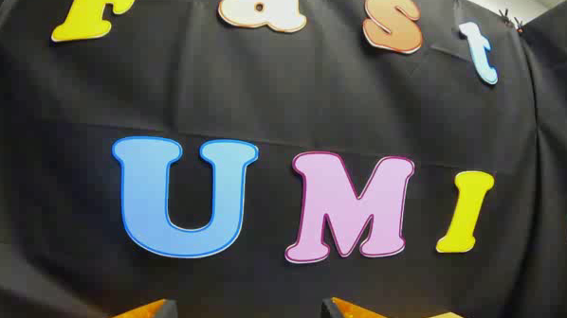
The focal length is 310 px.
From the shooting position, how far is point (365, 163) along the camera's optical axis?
2.453ft

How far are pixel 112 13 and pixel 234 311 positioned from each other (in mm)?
996

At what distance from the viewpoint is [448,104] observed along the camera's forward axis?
0.823m

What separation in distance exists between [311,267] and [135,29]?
841 millimetres

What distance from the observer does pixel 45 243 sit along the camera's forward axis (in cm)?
57.2

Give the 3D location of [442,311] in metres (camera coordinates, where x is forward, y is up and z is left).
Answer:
(0.842, -0.605, -0.583)

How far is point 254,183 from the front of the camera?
2.263 feet

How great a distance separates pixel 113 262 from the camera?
62.0 cm

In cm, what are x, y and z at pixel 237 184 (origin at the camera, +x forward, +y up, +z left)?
(67.3, -6.4, 10.3)

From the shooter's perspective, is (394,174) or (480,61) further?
(480,61)

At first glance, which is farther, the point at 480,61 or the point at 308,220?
the point at 480,61

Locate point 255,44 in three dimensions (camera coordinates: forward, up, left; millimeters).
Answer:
(719, 330, 66)

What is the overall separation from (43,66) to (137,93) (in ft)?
1.057

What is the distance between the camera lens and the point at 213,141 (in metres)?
0.668

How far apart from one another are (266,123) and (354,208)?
320mm

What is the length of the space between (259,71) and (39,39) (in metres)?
0.660

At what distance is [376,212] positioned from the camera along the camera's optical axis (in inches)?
29.41

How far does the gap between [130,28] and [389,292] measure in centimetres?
111.4

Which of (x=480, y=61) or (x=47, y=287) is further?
(x=480, y=61)

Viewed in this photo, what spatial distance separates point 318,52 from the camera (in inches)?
29.71

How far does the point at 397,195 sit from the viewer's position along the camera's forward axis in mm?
759
